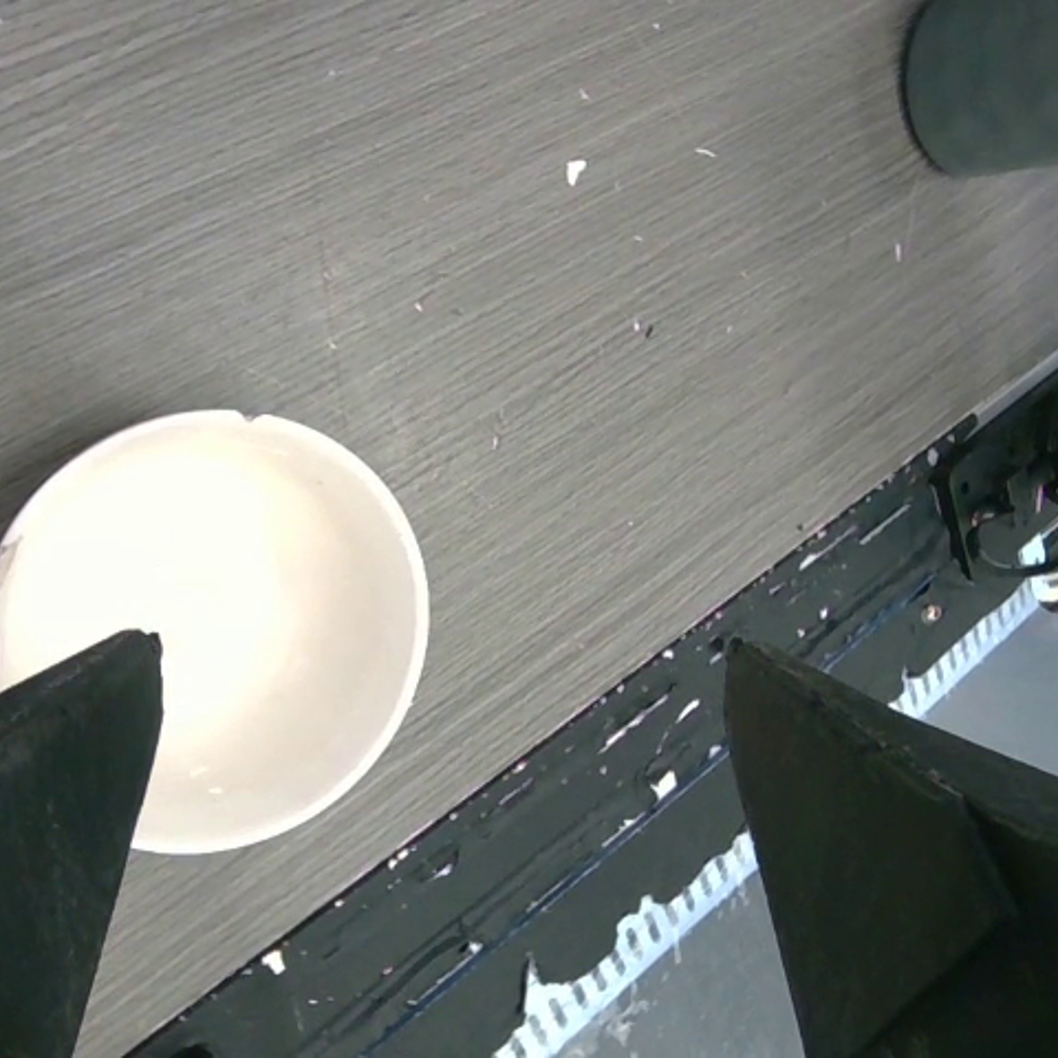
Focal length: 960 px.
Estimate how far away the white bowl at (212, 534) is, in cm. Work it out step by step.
Physical size ~ 11.5 cm
Edges: (80, 457), (358, 780)
Size in the image = sqrt((358 - 80)**2 + (780 - 457)**2) = 426 px
Depth = focal length * physical size / size in the image = 960 * 11.5 / 426 = 25.9 cm
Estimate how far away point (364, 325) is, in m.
0.317
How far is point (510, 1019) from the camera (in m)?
0.384
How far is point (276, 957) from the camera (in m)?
0.331
